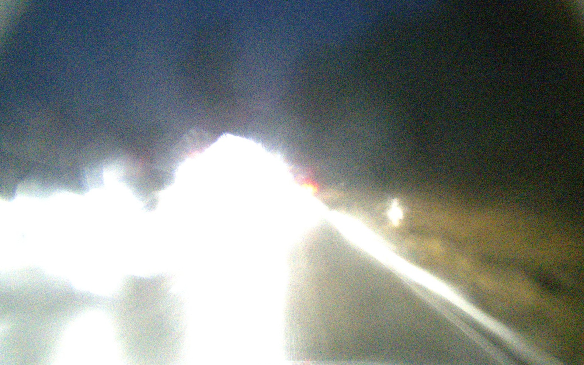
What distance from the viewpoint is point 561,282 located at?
20.5 ft

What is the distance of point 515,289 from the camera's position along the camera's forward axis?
223 inches

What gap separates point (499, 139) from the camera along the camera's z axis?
17.9 m

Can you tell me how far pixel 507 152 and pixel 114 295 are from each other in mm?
13543

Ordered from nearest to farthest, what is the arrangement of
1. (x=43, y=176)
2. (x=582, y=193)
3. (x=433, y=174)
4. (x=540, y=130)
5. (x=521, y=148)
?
1. (x=43, y=176)
2. (x=582, y=193)
3. (x=540, y=130)
4. (x=521, y=148)
5. (x=433, y=174)

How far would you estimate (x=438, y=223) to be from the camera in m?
12.4

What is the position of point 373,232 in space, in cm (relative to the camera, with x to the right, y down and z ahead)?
(205, 136, 1309)

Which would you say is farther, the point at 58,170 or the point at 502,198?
the point at 502,198

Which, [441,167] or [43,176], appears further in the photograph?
[441,167]

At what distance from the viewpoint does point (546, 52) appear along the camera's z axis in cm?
1350

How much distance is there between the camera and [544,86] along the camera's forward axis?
43.0 ft

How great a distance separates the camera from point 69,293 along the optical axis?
7291mm

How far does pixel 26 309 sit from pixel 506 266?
6690 mm

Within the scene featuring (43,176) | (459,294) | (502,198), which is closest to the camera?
(459,294)

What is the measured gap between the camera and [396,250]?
10551 mm

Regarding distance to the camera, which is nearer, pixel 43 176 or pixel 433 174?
pixel 43 176

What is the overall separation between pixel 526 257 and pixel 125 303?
5.90 meters

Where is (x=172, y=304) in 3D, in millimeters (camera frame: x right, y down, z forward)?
(-1570, 1504, 6222)

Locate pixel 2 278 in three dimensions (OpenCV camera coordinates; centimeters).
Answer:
(-400, 128, 667)

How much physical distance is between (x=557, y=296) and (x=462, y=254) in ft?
9.12

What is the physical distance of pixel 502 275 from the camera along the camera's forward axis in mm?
6511

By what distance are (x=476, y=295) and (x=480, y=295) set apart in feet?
0.17

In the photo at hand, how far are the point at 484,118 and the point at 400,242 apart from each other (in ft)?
49.9
